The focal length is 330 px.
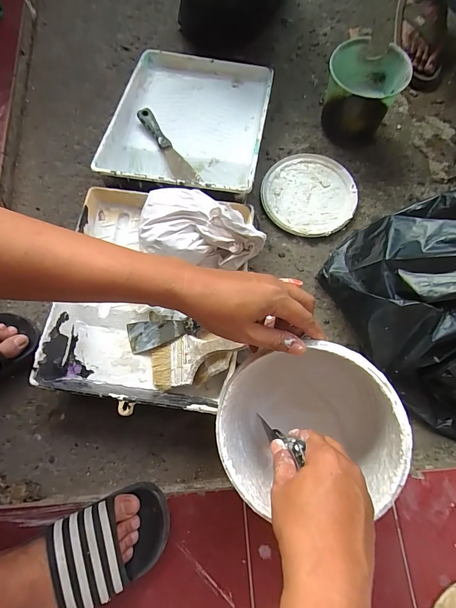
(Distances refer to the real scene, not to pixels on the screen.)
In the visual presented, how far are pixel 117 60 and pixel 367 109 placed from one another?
24.09 inches

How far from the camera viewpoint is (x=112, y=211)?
0.601m

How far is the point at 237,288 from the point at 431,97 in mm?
775

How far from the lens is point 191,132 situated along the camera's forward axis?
2.246 ft

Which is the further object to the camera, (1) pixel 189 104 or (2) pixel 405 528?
(1) pixel 189 104

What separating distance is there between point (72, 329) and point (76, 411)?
13.4 cm

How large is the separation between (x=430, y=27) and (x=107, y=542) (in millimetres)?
1120

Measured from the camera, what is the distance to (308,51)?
0.771 m

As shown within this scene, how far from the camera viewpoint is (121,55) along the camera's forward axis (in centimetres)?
81.4

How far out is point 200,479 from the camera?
494 mm

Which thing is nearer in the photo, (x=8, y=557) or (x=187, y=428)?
(x=8, y=557)

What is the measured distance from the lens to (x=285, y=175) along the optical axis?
65.4 centimetres

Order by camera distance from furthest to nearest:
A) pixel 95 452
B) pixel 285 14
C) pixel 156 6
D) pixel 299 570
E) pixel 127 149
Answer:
pixel 156 6 > pixel 285 14 > pixel 127 149 > pixel 95 452 > pixel 299 570

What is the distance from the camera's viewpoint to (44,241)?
27.5cm

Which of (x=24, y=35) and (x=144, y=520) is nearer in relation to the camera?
(x=144, y=520)

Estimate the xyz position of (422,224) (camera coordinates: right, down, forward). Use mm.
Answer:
(290, -118, 490)

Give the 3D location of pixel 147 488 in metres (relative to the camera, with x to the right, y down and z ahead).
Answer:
(-0.107, 0.245, 0.437)

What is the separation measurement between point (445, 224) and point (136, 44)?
83.2 centimetres

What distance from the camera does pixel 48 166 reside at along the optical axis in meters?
0.698

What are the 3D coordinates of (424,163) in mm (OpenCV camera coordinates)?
(396, -282, 661)

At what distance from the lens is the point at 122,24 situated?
2.941 ft

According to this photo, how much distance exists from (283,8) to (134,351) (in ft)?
2.911

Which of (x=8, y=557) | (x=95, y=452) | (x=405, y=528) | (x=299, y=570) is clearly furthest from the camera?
(x=95, y=452)
